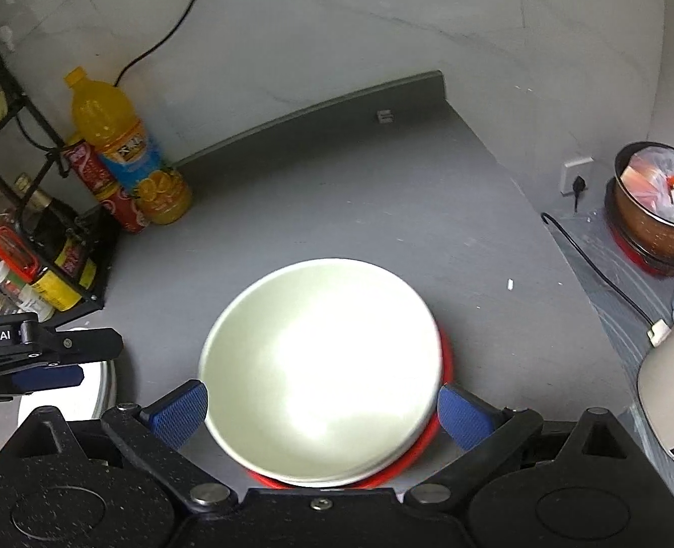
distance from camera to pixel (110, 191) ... 18.5 inches
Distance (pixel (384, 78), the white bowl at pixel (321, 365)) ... 16.9 inches
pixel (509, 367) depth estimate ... 10.5 inches
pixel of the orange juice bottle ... (130, 159)
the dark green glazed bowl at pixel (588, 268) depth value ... can't see any dark green glazed bowl
